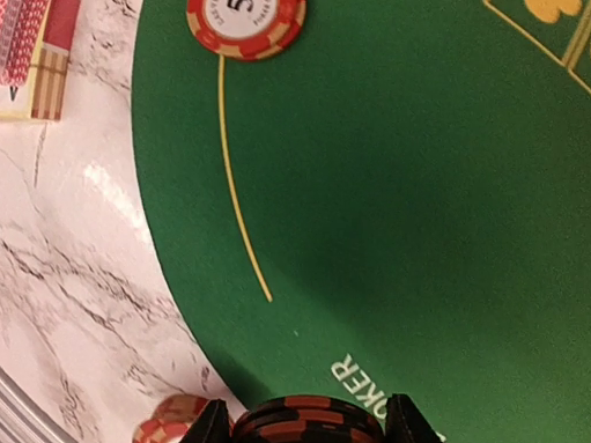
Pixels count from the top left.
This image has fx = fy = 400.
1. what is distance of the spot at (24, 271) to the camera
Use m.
0.162 meters
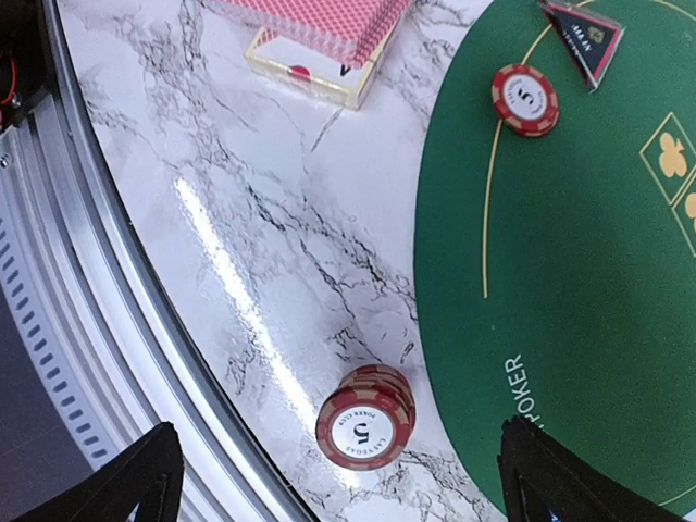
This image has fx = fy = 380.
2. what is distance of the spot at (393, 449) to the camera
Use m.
0.144 meters
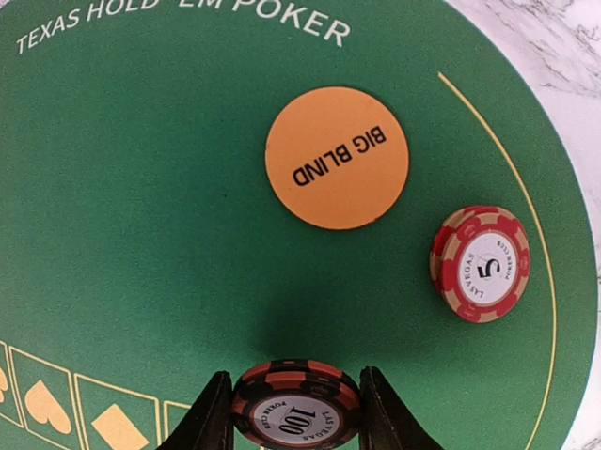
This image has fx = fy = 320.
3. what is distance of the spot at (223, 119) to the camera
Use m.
0.108 meters
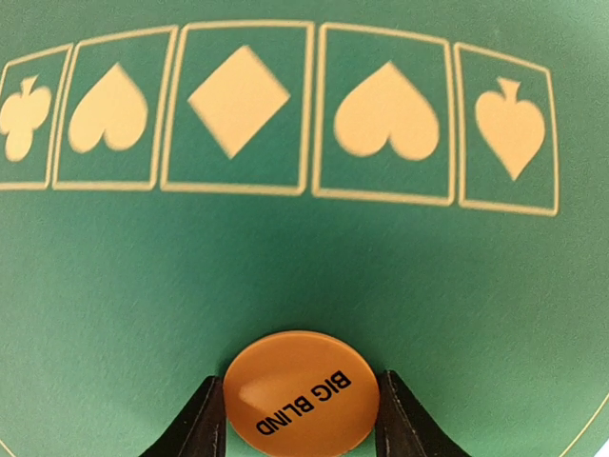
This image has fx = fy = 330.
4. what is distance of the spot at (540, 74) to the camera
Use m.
0.090 meters
